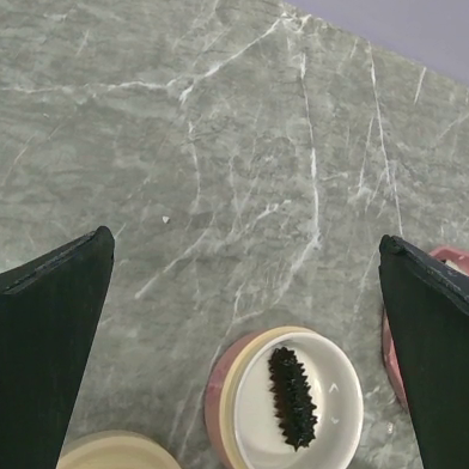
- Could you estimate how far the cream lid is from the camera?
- That's 30.4cm.
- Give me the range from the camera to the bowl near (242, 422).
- Close to 34.9cm.
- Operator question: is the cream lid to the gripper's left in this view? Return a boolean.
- True
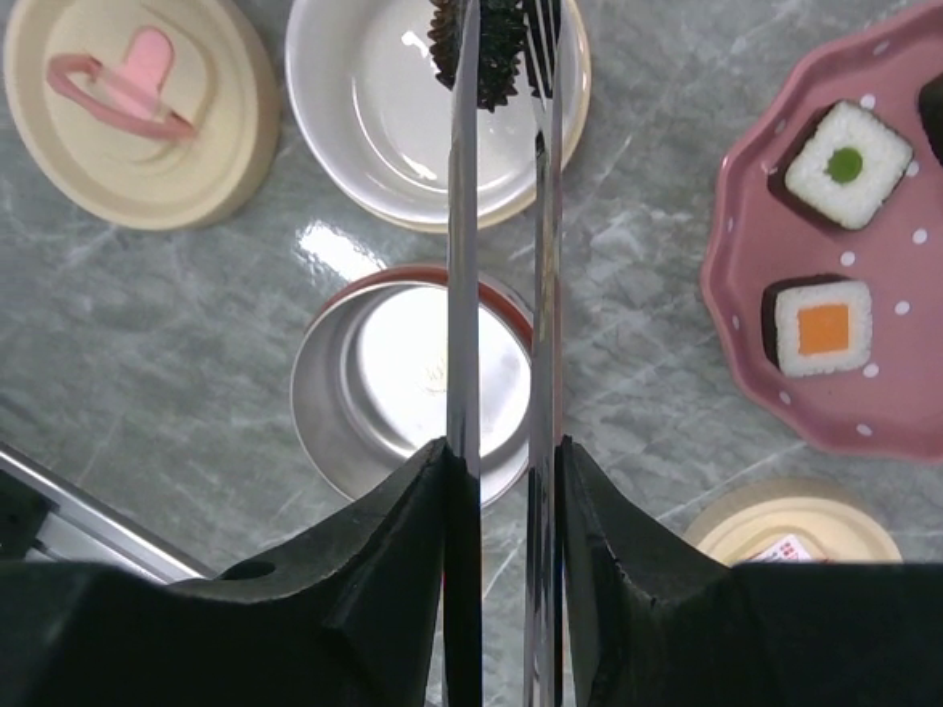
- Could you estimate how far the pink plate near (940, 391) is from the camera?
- That's 30.0cm.
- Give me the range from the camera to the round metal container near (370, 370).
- Close to 31.9cm.
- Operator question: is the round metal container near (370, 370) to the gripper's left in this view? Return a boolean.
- True
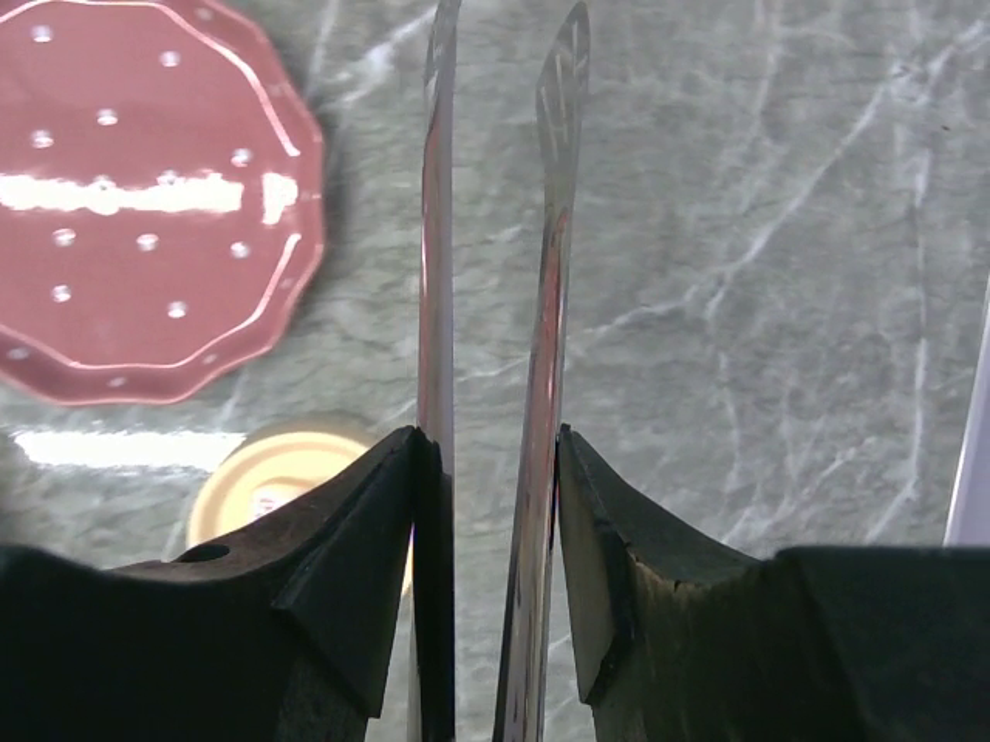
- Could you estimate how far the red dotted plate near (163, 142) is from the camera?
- That's 27.6cm.
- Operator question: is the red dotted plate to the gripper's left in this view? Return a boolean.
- True
